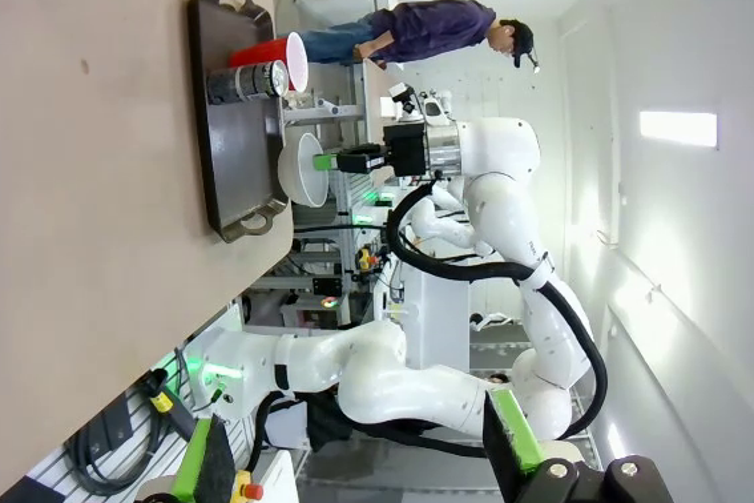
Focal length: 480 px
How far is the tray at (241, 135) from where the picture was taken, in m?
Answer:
About 0.788 meters.
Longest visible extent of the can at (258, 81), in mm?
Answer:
About 116 millimeters.
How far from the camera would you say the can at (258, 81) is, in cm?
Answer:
About 62.9 centimeters.
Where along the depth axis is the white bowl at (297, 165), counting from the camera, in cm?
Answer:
About 73.6 centimeters.
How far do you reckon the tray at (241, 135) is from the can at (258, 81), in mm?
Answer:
About 172 millimeters.
